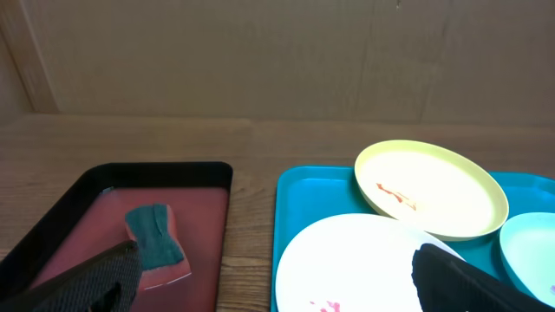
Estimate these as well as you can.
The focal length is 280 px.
Locate the sponge first; is the white plate at 345,263 on its left or right side in the image?
A: left B: right
Answer:
B: right
I'm trying to figure out the layout here. Is the sponge on the left or the right of the tray at 318,194 in the photo?
A: right B: left
Answer:
B: left
Which direction on screen, down or up, brings the tray at 318,194 to the white plate at 345,263?
A: up B: down
Answer:
B: down
